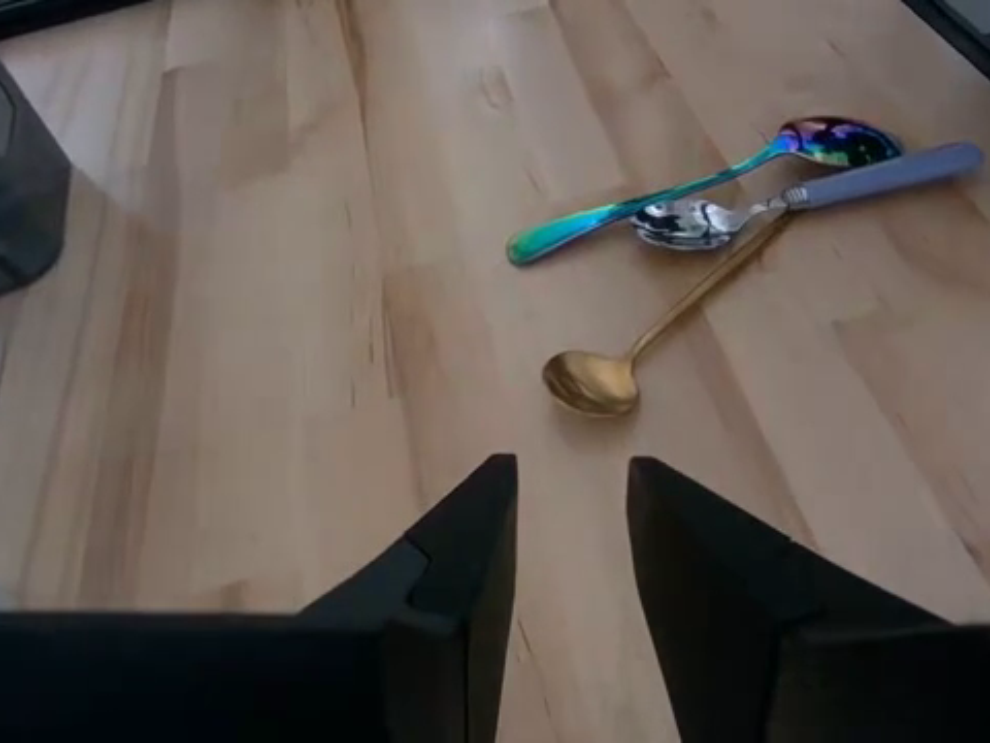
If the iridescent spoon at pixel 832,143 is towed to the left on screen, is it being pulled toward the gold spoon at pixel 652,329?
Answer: Yes
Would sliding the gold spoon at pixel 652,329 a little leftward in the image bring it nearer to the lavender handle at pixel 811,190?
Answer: No
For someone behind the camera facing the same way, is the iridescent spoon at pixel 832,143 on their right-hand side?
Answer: Yes
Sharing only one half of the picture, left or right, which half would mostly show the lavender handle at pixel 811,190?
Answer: Right
